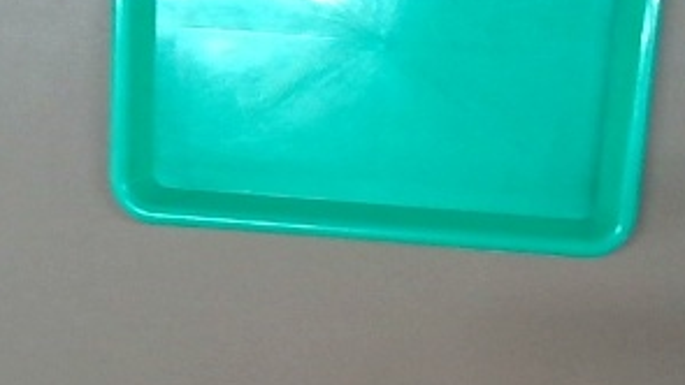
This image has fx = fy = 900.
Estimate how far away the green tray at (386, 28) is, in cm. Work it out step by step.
Actual size ≈ 33.6 cm
Opposite edges: (114, 15), (654, 51)
Apparent size = √((654 − 114)² + (51 − 15)²) = 541 px
Distance = focal length × actual size / apparent size = 900 × 33.6 / 541 = 55.9 cm
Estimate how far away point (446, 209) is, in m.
0.600
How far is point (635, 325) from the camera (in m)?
0.613
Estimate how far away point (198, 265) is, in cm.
61.0
